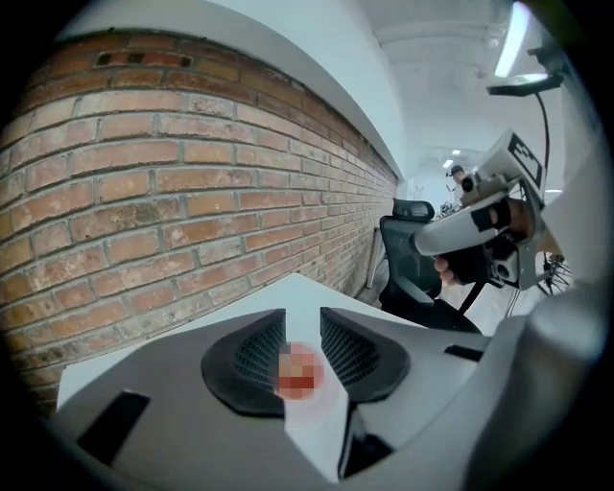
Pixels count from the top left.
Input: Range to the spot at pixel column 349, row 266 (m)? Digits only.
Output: 1.022
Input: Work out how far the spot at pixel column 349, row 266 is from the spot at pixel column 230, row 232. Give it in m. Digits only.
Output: 0.876
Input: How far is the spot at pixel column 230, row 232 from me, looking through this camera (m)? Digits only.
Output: 0.335
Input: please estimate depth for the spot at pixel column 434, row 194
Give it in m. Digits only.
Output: 2.687
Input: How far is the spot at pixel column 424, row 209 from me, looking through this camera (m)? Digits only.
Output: 0.866
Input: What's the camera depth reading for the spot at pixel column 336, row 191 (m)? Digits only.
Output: 0.672
